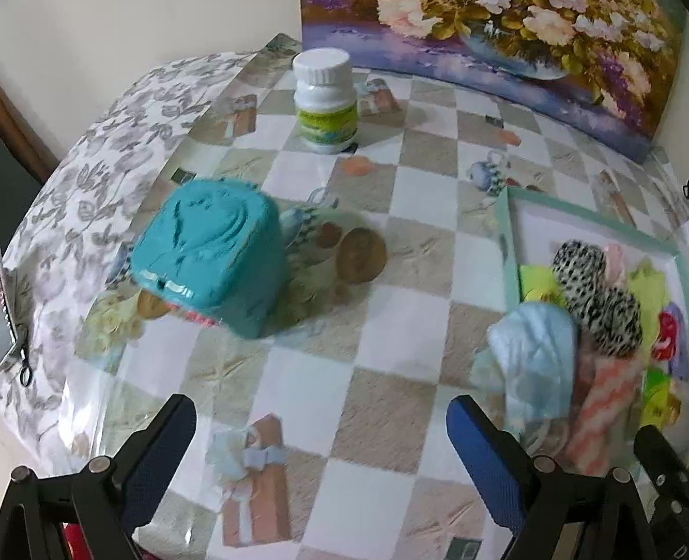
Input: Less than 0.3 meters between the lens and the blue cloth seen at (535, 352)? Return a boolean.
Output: true
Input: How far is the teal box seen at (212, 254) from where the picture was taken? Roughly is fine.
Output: 0.16 meters
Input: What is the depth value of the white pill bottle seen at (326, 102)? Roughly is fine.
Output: 0.25 meters
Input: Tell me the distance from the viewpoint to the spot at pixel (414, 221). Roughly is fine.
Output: 0.27 meters
